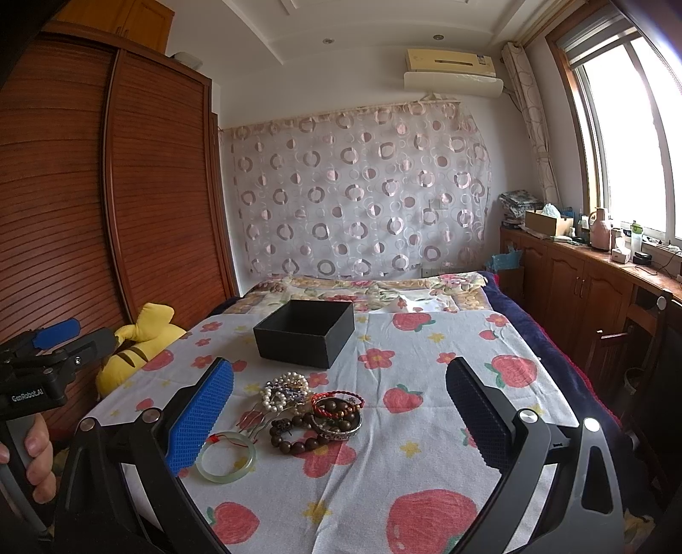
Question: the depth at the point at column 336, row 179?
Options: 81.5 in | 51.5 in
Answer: 81.5 in

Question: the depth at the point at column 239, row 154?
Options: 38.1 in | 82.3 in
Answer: 82.3 in

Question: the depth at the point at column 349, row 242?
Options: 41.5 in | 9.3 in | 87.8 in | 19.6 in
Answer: 87.8 in

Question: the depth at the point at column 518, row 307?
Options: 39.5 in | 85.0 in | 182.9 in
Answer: 39.5 in

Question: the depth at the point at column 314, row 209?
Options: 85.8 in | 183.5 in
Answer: 85.8 in

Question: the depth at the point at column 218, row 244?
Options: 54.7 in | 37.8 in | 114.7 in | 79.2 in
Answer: 54.7 in

